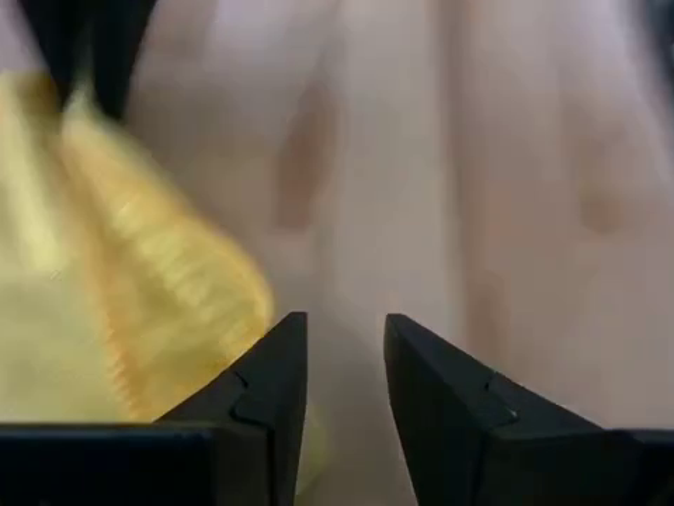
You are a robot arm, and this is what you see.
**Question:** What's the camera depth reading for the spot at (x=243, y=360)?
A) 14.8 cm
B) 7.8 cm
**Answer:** B

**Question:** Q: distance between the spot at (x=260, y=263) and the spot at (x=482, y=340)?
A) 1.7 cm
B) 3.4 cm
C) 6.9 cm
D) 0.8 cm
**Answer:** C

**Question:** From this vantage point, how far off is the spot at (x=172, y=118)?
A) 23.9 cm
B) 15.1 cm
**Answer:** B

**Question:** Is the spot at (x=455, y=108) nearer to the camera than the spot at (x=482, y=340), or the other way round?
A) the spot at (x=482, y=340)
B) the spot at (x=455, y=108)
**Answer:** A

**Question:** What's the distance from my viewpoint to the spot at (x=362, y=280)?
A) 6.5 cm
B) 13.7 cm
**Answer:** B

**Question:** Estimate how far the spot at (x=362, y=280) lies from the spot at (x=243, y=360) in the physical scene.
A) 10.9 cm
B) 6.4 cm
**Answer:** B

